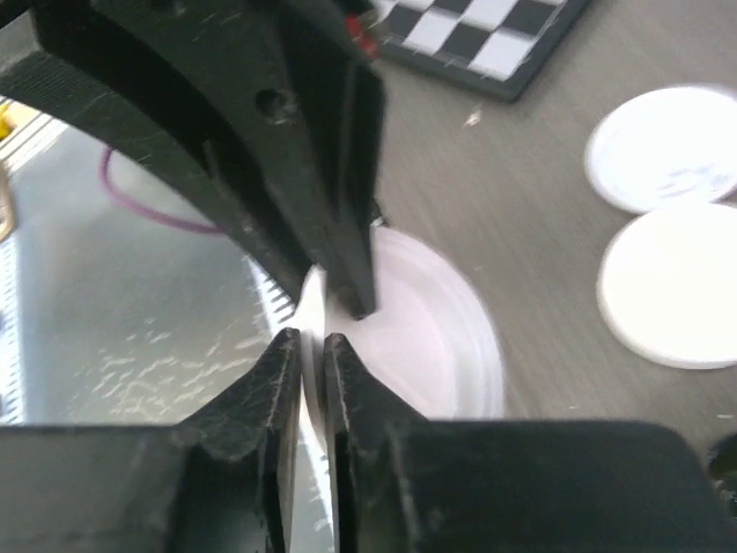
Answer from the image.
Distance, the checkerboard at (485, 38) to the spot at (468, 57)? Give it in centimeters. That's roughly 2.0 centimetres.
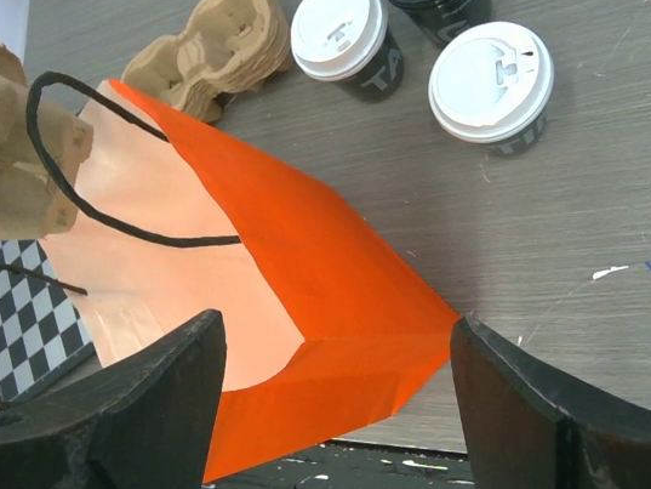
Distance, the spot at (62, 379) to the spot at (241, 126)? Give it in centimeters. That's roughly 40.6 centimetres.
